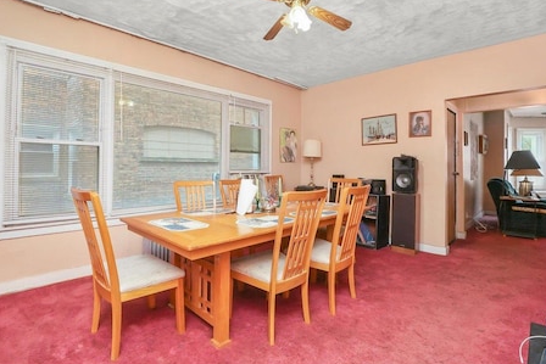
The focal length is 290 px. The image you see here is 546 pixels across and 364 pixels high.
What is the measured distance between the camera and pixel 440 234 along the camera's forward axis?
4.13 meters

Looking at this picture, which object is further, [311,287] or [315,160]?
[315,160]

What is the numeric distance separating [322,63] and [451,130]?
215cm

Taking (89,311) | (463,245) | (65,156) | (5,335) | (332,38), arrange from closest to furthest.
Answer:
(5,335) → (89,311) → (65,156) → (332,38) → (463,245)

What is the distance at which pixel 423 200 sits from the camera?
14.0 feet

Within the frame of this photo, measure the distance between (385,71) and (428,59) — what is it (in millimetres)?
571

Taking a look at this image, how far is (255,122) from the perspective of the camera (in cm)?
472

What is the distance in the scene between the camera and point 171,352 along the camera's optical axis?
5.87 ft

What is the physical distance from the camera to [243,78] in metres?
4.40

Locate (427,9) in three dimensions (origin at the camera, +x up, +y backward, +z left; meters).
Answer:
(1.60, -2.77, -1.40)

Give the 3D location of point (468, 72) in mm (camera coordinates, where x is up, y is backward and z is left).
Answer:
(1375, -3817, -2397)

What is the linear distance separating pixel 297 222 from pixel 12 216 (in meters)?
2.49

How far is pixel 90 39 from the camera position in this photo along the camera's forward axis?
9.16 feet

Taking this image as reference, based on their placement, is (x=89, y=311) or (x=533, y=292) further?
(x=533, y=292)

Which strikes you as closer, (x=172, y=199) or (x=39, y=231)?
(x=39, y=231)

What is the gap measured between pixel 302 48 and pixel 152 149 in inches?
86.7

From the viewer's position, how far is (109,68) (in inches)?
115

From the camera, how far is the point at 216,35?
3190mm

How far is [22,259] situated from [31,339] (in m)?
0.97

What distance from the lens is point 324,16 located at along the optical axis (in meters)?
2.29

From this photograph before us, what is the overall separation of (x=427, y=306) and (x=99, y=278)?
252 centimetres

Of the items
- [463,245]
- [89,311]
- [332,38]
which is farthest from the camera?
[463,245]

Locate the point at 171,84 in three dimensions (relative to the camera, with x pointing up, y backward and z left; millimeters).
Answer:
(1216, -3503, 1275)
